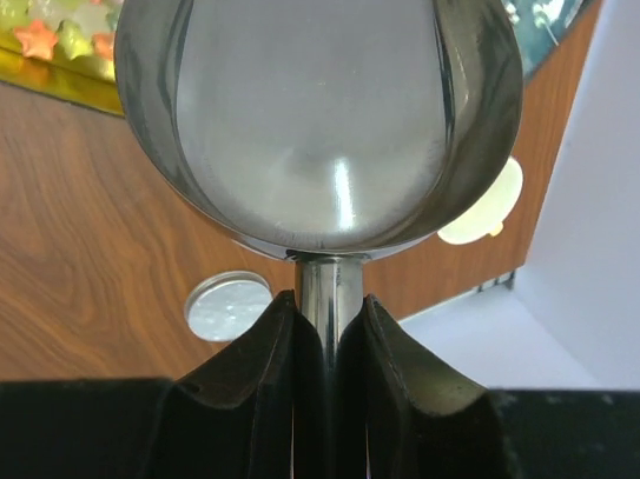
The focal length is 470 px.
Measured from the camera, the round silvery lid located at (229, 305) is 18 inches away.
The camera sees the metal scoop located at (320, 101) at a depth of 5 inches.
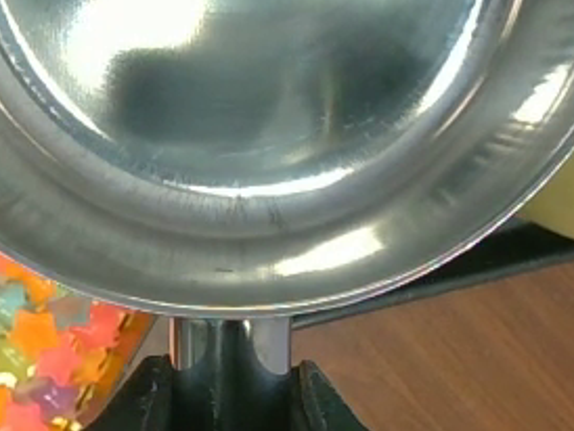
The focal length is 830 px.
Measured from the camera, point (491, 327) is 17 inches away.
The camera sees point (45, 331) at a depth of 13 inches.
